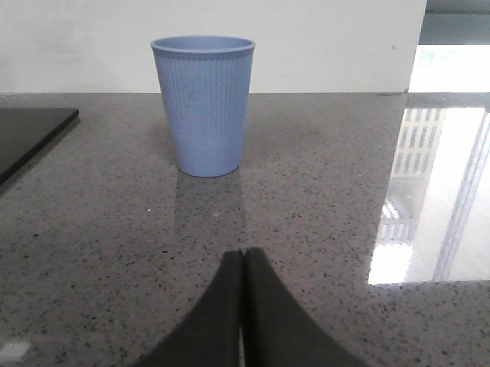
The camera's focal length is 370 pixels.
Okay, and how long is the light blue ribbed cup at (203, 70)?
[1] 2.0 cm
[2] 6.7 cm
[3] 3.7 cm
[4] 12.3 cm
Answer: [4]
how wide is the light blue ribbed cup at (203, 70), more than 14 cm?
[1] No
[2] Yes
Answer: [1]
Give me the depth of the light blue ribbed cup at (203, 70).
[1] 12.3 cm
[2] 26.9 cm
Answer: [2]
